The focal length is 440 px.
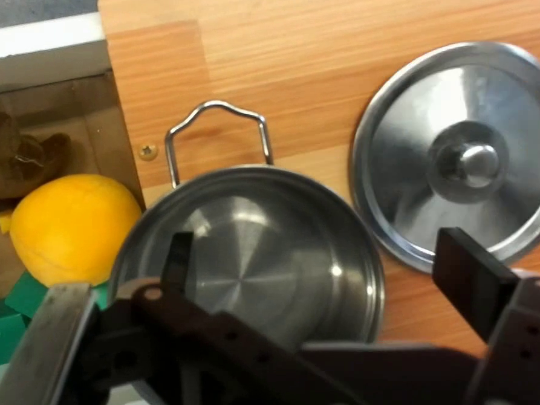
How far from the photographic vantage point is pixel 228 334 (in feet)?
0.294

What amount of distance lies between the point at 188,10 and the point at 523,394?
17.2 cm

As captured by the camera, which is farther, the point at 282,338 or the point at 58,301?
the point at 282,338

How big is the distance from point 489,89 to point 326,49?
3.04 inches

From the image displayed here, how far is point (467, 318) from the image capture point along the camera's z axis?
14.5 cm

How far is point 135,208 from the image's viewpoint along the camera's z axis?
9.65 inches

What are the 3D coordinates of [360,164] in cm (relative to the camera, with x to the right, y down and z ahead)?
(4.0, -1.7, 20.1)

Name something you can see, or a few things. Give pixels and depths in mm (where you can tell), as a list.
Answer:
- lid (465,156): 208 mm
- table (283,63): 192 mm
- pot (277,244)

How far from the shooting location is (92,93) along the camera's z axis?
26.7 centimetres

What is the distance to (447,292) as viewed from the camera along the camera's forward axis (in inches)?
6.20

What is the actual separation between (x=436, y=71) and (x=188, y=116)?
111mm

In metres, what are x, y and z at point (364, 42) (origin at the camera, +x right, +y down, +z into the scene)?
(0.041, -0.070, 0.196)

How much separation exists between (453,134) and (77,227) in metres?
0.188

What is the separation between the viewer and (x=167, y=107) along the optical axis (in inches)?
7.31

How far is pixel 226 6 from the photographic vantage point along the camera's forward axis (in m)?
0.185

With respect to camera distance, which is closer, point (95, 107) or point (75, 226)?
point (75, 226)

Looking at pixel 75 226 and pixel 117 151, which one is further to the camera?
pixel 117 151

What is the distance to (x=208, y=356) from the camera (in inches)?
3.35
